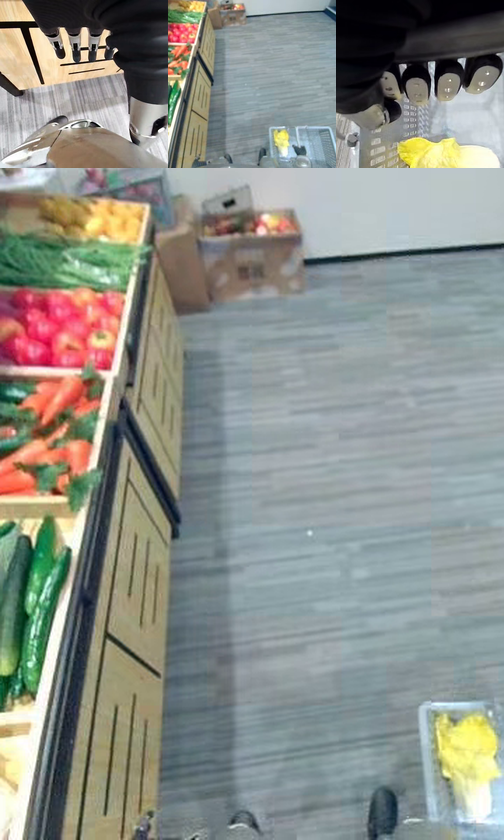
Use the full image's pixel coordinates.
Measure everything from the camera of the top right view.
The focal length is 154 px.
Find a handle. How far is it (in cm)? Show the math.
Pixel: (501, 27)
Opposite edges: (490, 15), (494, 52)
Size in pixels = √((494 - 490)² + (52 - 15)²) = 37 px
Real size ≈ 1.5 cm
Depth = focal length × real size / size in pixels = 154 × 1.5 / 37 = 6.2 cm
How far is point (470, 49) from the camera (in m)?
0.066
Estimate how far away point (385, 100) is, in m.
0.104
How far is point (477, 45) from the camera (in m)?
0.064
